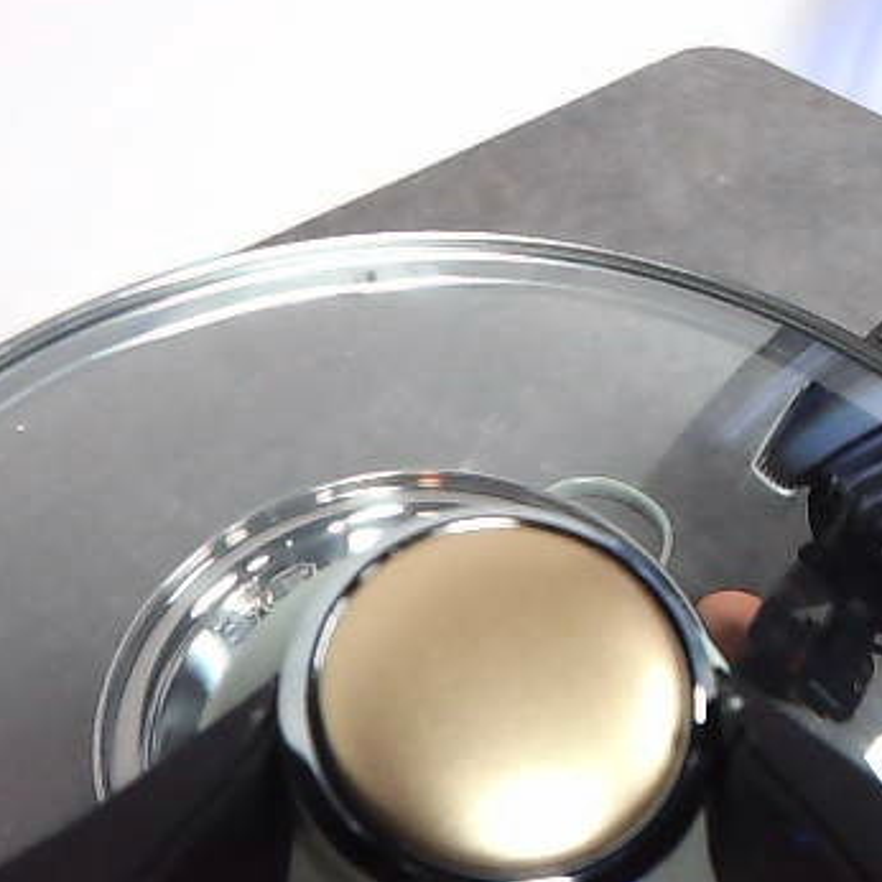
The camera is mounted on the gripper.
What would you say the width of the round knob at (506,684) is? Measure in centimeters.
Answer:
I'd put it at 3.6 cm.
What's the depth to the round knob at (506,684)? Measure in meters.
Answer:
0.110 m, roughly.
